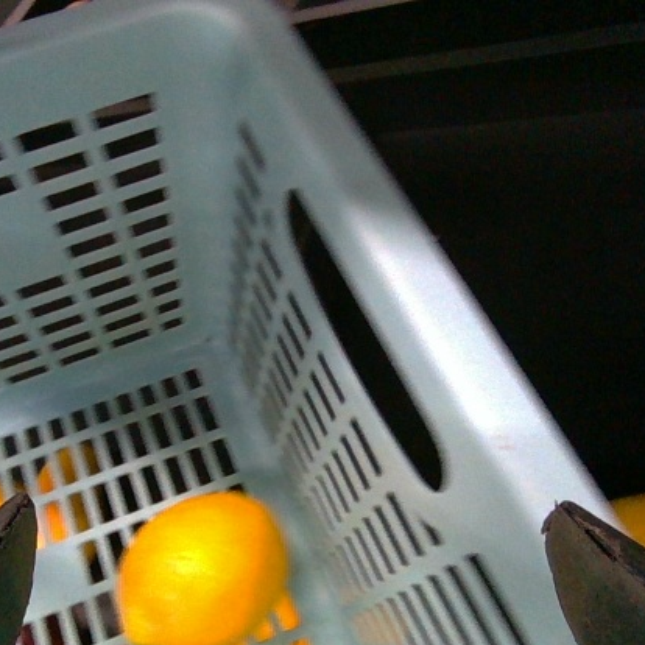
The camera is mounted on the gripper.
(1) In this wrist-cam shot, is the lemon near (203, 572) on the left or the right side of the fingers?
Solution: Left
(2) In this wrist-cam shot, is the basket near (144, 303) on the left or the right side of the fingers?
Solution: Left
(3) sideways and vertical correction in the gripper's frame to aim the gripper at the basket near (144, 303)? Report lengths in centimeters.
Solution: Left 5.7 cm, then down 5.3 cm
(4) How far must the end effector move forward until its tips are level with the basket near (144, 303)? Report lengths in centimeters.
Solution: 21.5 cm
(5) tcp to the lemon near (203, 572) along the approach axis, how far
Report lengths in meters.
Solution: 0.110 m
